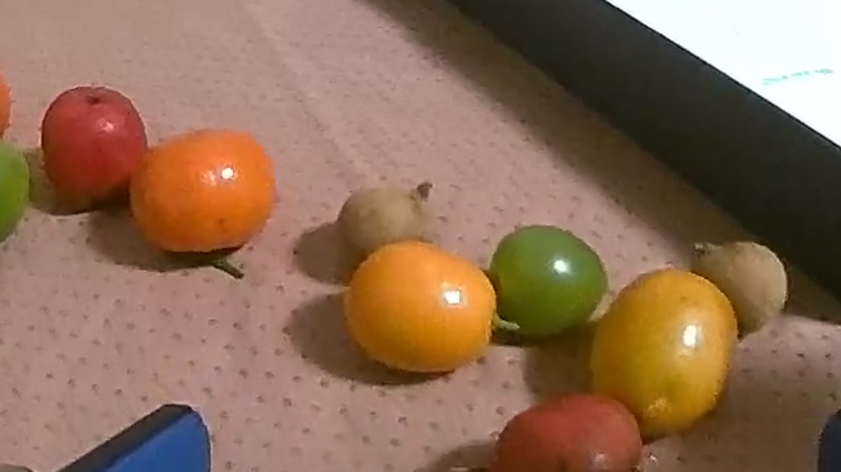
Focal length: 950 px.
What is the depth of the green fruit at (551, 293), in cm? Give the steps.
True span ≈ 2.6 cm
Endpoints: (536, 225), (560, 333)
Apparent span = √((560 − 536)² + (333 − 225)²) = 111 px
Distance = focal length × true span / apparent span = 950 × 2.6 / 111 = 22.3 cm
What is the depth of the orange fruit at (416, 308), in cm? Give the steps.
True span ≈ 3.4 cm
Endpoints: (350, 281), (490, 339)
Apparent span = √((490 − 350)² + (339 − 281)²) = 152 px
Distance = focal length × true span / apparent span = 950 × 3.4 / 152 = 21.2 cm
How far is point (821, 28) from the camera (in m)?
0.354
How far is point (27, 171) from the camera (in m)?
0.260
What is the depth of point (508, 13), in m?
0.328
